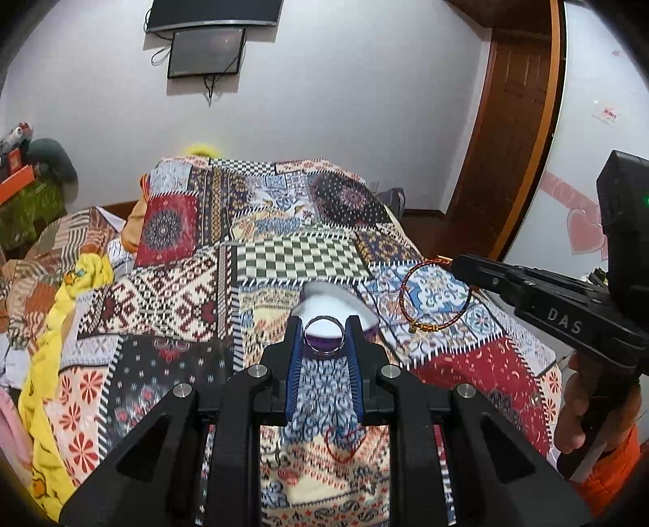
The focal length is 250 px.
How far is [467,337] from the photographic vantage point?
30.9 cm

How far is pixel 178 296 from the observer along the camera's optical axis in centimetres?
28.2

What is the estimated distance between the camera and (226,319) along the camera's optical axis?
27.9 centimetres

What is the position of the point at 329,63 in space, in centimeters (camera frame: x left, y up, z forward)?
(-2.6, 119.1, 114.8)

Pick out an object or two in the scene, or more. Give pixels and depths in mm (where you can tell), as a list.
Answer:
- wooden door (514, 121): 1258 mm
- patchwork bedspread (284, 251): 383 mm
- orange sleeve (614, 474)
- silver ring (324, 354)
- red braided bracelet (425, 326)
- loose red thread (345, 449)

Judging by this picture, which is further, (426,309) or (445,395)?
(426,309)

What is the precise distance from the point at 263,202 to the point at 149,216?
12.50 inches

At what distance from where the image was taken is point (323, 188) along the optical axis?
2.629ft

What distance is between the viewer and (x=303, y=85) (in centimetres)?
119.8

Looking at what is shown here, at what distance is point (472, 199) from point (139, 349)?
2250 mm

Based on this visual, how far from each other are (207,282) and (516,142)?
6.833ft

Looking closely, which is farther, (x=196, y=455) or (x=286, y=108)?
(x=286, y=108)

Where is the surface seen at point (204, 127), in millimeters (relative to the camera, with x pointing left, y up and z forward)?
(689, 761, 1152)

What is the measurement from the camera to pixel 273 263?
36.3 cm

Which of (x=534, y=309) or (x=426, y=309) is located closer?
(x=534, y=309)

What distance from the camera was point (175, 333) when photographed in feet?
0.809

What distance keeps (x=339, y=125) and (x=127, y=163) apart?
136.3cm

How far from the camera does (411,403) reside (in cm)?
6.4
